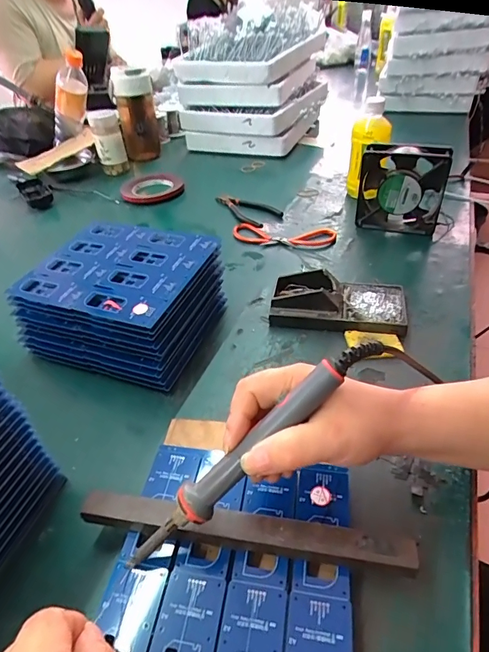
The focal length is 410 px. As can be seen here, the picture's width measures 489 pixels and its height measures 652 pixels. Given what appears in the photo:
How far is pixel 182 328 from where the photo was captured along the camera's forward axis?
452 millimetres

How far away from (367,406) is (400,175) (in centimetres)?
44.2

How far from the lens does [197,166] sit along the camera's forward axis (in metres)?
0.987

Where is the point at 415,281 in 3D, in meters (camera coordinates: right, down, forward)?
(0.226, -0.058, 0.545)

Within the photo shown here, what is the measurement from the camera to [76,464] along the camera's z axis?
381 millimetres

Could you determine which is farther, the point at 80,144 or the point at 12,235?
the point at 12,235

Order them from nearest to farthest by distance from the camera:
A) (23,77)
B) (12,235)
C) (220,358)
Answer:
1. (220,358)
2. (12,235)
3. (23,77)

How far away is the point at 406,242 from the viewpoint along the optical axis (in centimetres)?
62.8

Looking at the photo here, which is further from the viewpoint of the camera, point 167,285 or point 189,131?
point 189,131

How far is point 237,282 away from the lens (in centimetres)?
57.4

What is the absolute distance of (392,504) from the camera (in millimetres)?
331

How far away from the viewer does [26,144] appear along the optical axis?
0.988 meters

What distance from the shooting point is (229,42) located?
3.335 feet

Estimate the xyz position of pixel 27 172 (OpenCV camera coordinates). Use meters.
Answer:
(-0.470, -0.333, 0.894)

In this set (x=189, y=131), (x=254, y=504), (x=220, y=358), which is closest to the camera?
(x=254, y=504)

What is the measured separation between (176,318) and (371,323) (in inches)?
8.63

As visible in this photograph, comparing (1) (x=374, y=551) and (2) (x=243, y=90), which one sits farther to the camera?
(2) (x=243, y=90)

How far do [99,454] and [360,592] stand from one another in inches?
9.70

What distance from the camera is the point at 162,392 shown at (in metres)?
0.437

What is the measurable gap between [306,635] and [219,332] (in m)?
0.317

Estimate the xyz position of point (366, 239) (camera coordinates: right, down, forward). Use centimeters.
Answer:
(19.0, -13.5, 64.4)

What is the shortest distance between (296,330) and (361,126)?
1.380ft

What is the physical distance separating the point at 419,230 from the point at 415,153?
11.3cm
